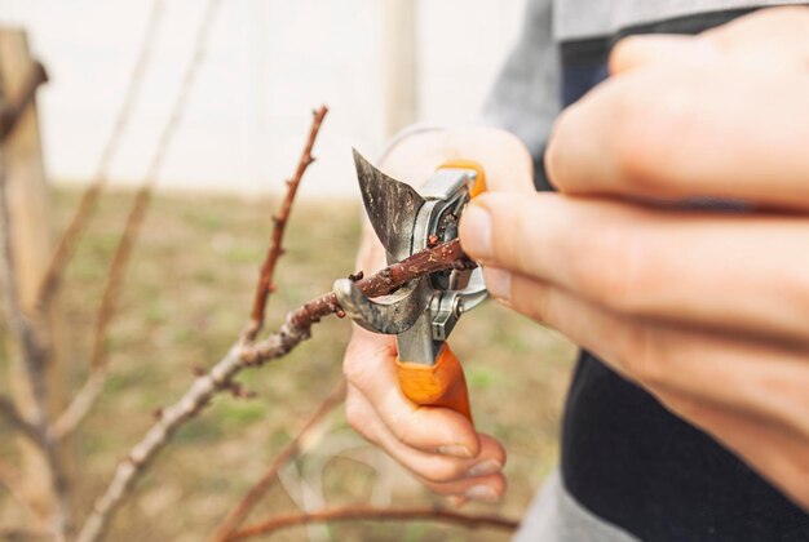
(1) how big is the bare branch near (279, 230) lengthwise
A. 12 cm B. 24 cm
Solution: A
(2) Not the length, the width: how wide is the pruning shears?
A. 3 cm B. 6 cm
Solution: B
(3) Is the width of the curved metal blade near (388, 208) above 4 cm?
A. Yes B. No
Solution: B
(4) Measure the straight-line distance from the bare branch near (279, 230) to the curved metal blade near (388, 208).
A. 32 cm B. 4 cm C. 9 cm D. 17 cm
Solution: C
